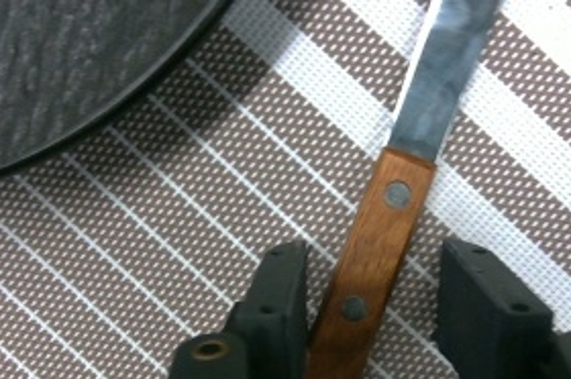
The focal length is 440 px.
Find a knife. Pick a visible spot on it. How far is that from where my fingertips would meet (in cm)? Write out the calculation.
Where the fingertips would meet: pixel (378, 270), depth ≈ 11.2 cm
Knife: pixel (331, 353), depth ≈ 9.2 cm
Forward = object depth - fingertip depth = 9.2 - 11.2 = -2.0 cm
Right of the fingertips ≈ -1.2 cm
Down from the fingertips ≈ 1.6 cm
Straight-line distance = √(forward² + right² + down²) = √((-2.0)² + (-1.2)² + 1.6²) = 2.8 cm
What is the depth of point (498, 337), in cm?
6.9
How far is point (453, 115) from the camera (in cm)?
10.0
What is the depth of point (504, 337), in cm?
6.8
